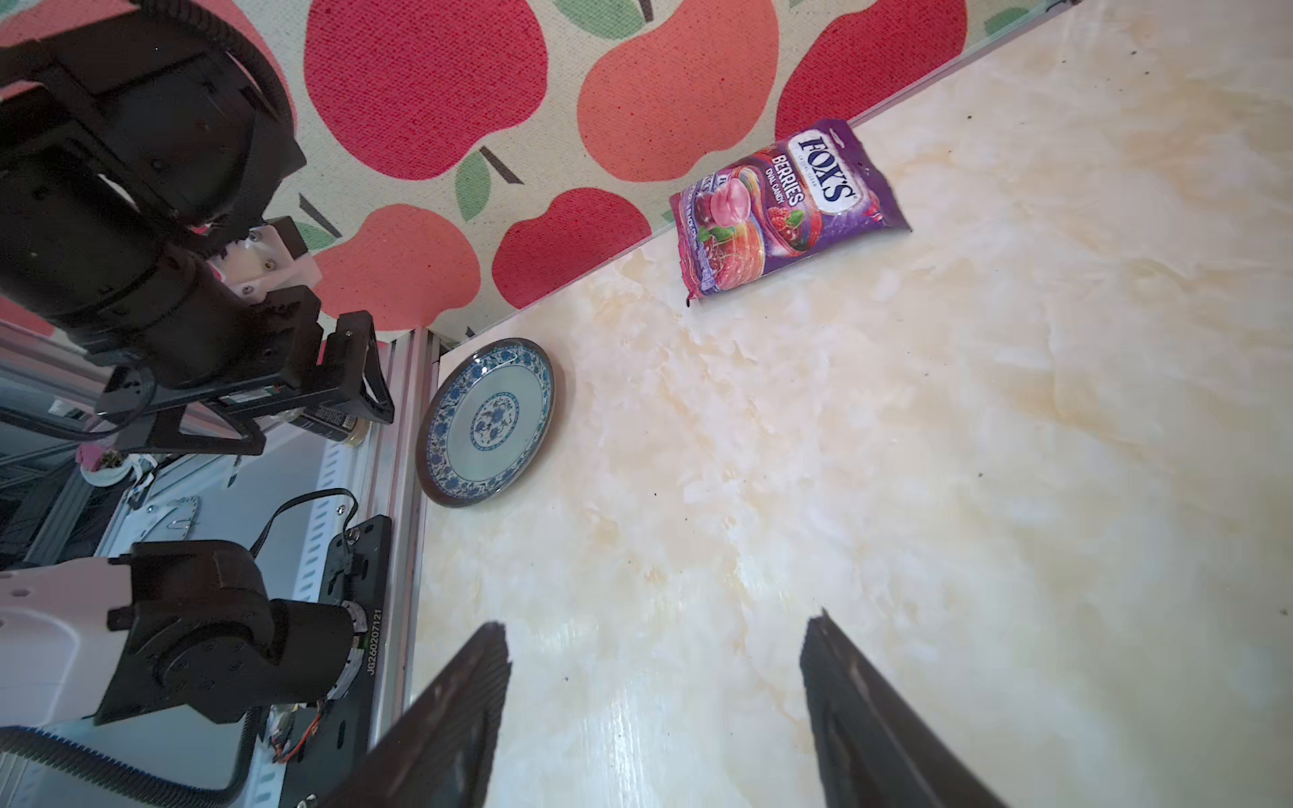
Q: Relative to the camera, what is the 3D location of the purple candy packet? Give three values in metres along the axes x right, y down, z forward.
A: (0.098, -0.130, 0.345)
